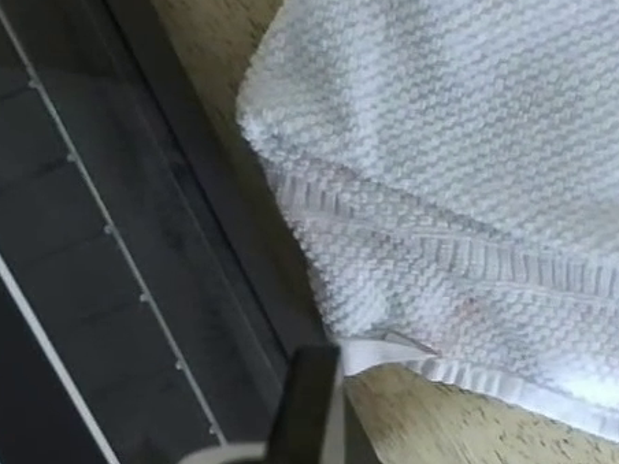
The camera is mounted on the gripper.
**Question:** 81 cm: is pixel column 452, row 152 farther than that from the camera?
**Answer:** no

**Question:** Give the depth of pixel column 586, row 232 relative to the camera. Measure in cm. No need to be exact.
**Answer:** approx. 35 cm

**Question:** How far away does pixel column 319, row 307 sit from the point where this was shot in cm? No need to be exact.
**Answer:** approx. 38 cm

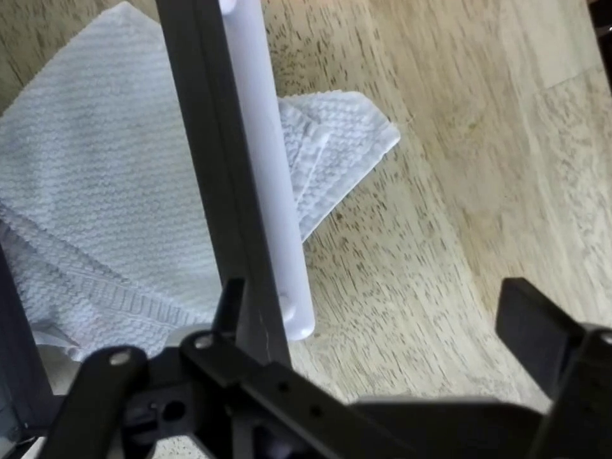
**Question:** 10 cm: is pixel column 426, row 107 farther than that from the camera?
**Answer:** yes

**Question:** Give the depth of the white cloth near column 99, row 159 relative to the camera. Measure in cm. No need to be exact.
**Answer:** approx. 24 cm

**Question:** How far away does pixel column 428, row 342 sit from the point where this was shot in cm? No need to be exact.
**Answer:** approx. 30 cm

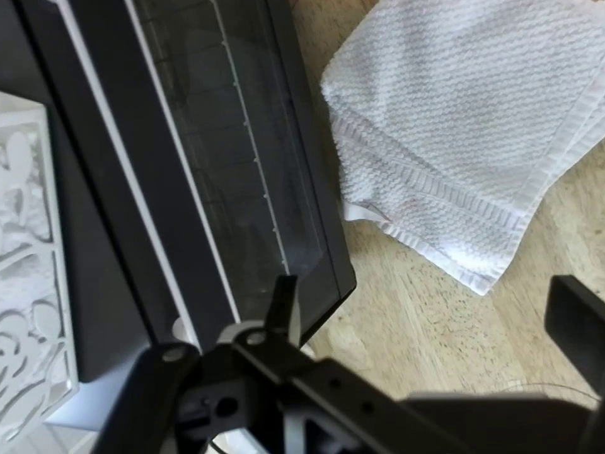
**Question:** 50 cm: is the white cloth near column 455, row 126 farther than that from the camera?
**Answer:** no

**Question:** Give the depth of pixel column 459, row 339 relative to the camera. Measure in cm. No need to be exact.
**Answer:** approx. 38 cm

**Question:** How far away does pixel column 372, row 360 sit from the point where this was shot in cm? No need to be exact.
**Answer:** approx. 42 cm

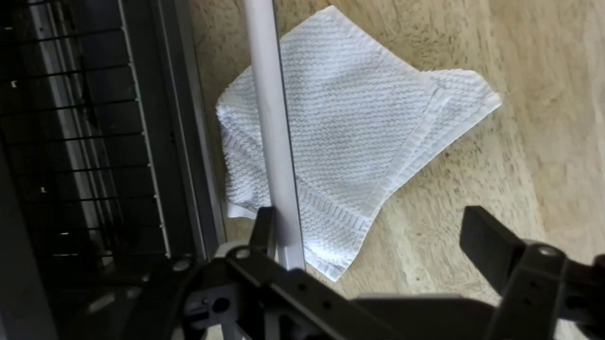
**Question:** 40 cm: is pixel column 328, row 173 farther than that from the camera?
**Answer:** no

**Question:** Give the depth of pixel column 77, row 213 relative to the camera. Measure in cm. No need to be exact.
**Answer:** approx. 31 cm

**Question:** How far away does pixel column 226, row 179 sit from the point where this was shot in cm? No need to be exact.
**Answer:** approx. 33 cm

